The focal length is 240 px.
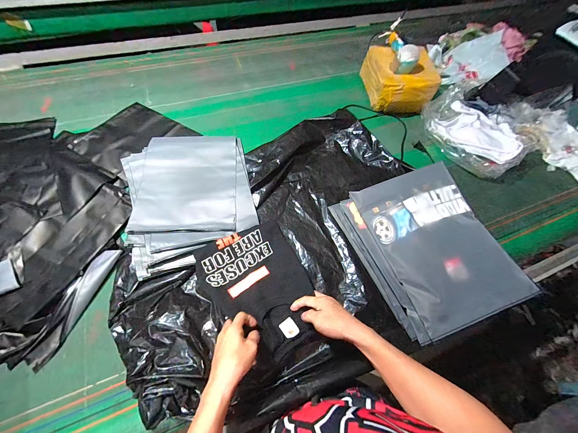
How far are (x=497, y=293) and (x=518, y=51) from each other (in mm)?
1194

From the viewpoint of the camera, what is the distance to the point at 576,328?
1.628 m

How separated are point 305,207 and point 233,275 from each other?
0.269 meters

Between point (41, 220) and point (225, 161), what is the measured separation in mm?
480

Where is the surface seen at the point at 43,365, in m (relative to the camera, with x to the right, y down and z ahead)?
(-0.489, 0.298, 0.488)

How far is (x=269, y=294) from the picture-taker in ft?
1.834

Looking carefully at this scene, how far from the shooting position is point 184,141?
775 mm

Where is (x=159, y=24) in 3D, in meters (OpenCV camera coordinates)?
(-0.786, -1.174, 1.490)

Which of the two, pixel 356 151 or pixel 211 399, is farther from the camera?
pixel 356 151

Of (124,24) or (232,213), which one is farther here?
(124,24)

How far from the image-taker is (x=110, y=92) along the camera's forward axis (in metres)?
0.881

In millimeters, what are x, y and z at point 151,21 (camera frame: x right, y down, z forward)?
(-836, -1190, 1488)

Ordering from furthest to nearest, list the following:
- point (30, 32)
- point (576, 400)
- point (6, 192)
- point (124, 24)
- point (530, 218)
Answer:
point (124, 24) → point (30, 32) → point (576, 400) → point (530, 218) → point (6, 192)

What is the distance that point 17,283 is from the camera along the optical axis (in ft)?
1.785

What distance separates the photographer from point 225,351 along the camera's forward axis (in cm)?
40.6

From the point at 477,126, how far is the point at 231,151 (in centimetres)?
83.8

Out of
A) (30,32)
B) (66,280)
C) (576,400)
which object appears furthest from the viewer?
(30,32)

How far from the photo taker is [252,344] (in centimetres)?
42.5

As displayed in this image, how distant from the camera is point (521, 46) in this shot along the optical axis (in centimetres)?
104.5

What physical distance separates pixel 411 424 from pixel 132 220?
2.218 feet

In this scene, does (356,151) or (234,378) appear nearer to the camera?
(234,378)

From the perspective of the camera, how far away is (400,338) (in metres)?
0.557

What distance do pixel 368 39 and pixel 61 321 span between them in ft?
4.518
